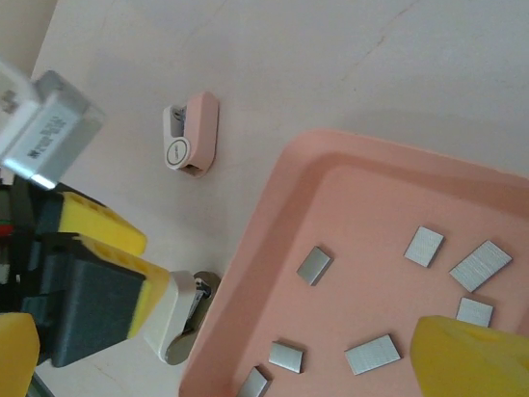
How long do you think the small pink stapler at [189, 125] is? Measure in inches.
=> 2.3
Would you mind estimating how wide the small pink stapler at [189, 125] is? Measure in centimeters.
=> 4.2
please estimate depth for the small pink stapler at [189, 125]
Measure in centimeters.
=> 29.4
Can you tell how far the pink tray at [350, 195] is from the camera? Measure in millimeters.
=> 222
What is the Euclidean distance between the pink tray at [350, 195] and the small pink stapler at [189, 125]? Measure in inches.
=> 5.3
